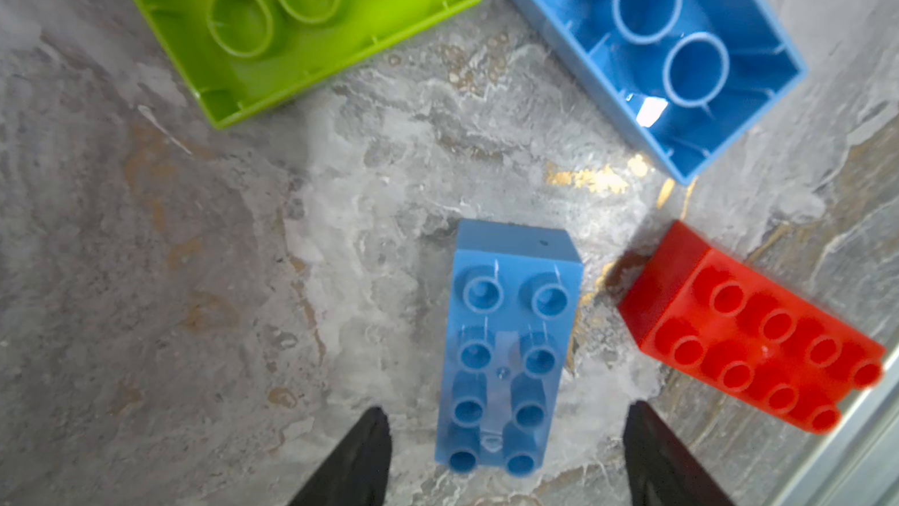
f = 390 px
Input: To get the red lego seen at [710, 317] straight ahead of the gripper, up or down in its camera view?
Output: up
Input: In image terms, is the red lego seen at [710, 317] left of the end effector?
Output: no
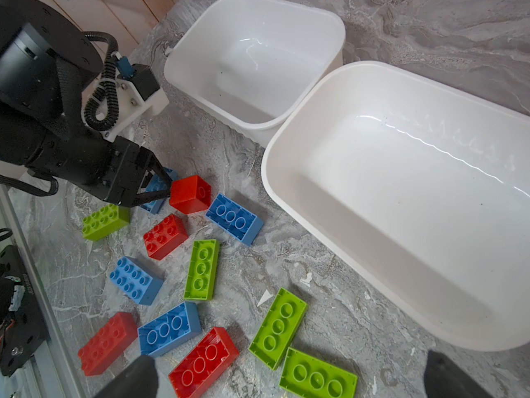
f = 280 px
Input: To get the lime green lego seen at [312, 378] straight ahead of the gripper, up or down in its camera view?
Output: down
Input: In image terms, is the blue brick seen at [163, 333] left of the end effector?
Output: yes
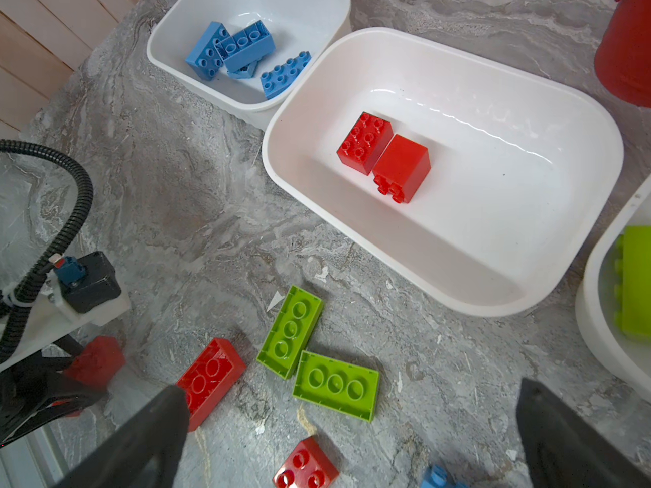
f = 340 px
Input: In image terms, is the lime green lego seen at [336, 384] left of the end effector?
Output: yes
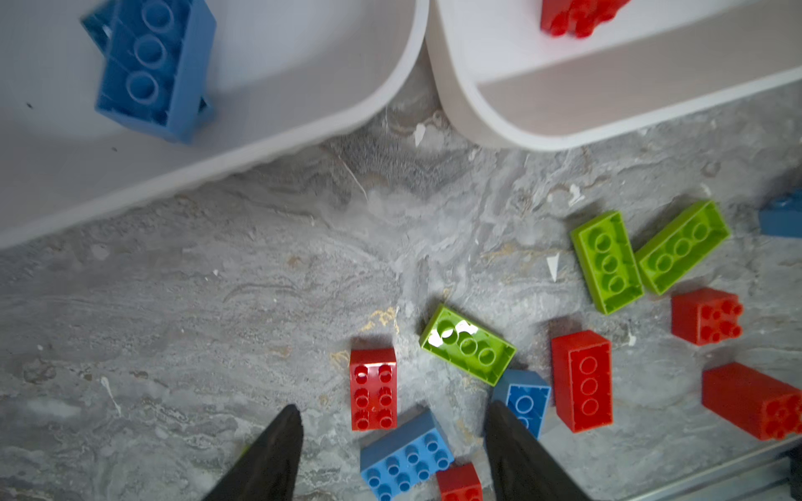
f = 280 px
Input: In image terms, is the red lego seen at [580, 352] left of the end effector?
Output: no
